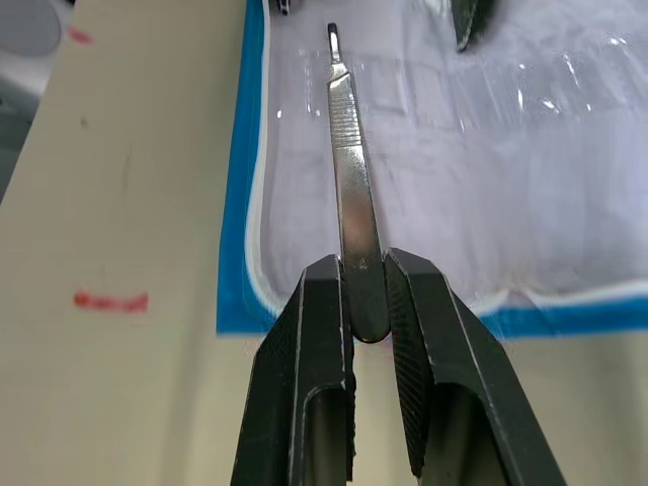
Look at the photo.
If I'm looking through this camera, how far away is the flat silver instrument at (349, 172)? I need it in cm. 12.2 cm
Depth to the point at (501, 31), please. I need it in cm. 17.0 cm
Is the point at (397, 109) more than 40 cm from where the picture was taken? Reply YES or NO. NO
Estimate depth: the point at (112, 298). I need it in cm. 13.1 cm
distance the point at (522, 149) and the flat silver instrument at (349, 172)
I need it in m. 0.080 m
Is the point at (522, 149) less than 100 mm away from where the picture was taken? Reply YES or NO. NO
